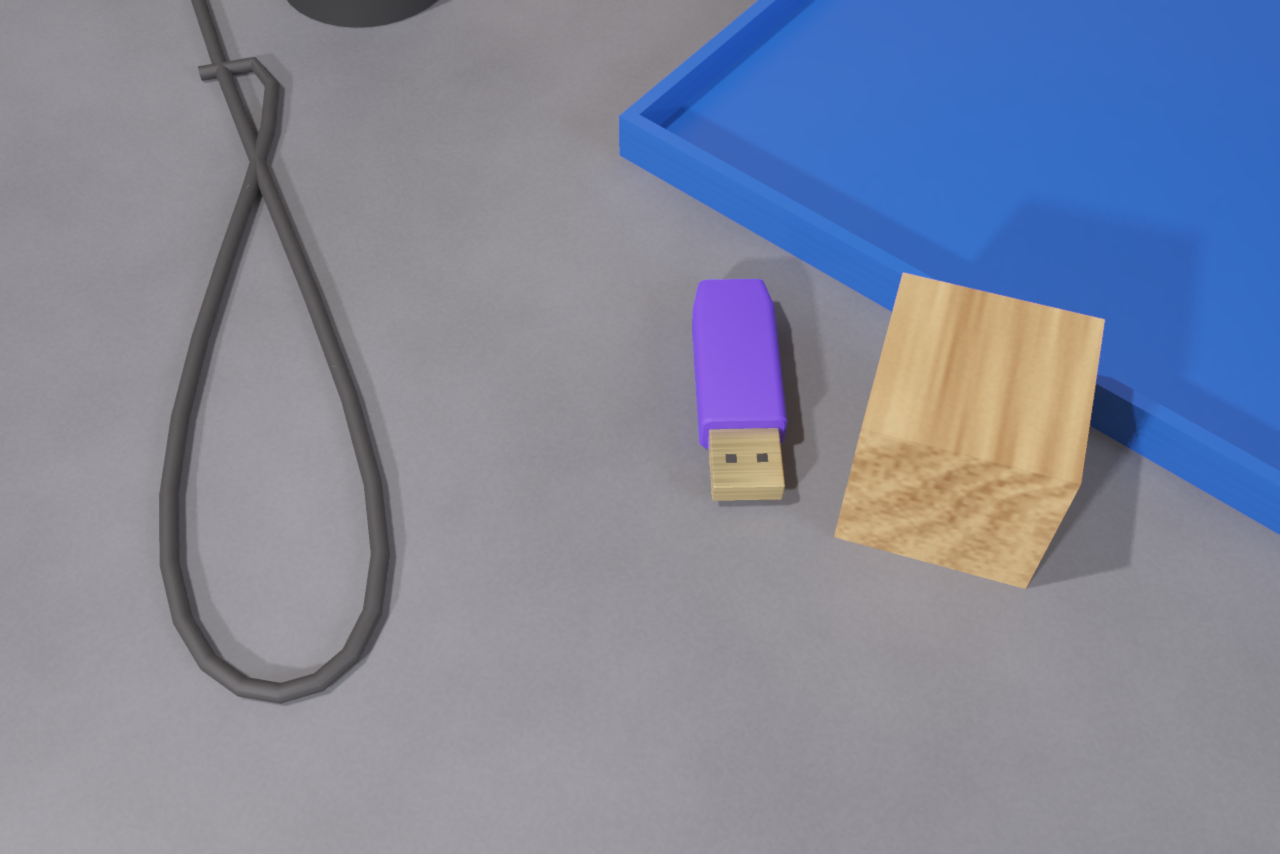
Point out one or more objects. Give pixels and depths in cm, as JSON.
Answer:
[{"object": "plug", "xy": [739, 388], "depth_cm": 22.5}]

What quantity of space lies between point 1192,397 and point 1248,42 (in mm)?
104

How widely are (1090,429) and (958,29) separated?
10.7cm

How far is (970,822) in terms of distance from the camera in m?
0.191

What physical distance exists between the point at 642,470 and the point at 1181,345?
10.3cm

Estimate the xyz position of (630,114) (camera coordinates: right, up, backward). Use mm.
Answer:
(-2, 63, -262)

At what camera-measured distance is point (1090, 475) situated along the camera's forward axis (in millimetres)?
226

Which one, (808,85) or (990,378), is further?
(808,85)

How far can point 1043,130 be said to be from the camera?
271 mm

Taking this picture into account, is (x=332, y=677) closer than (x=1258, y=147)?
Yes

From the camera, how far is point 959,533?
20.6cm

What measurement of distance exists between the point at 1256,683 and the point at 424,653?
0.431 feet

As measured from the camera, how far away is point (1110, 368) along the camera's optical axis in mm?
235

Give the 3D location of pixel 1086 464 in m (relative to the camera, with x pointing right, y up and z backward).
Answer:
(0.078, -0.007, -0.227)

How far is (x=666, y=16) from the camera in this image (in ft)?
0.973

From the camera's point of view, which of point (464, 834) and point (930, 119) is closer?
point (464, 834)

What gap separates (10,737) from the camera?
19.8 centimetres

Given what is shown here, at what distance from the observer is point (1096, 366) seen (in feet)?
0.651
